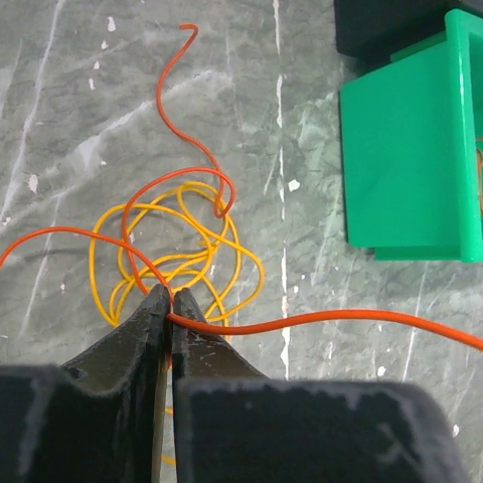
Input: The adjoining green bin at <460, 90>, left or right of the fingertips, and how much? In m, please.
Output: 0.130 meters to the right
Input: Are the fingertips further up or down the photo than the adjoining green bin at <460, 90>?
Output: Down
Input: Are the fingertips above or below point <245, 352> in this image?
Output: Above
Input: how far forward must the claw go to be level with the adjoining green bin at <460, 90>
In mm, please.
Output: Roughly 103 millimeters
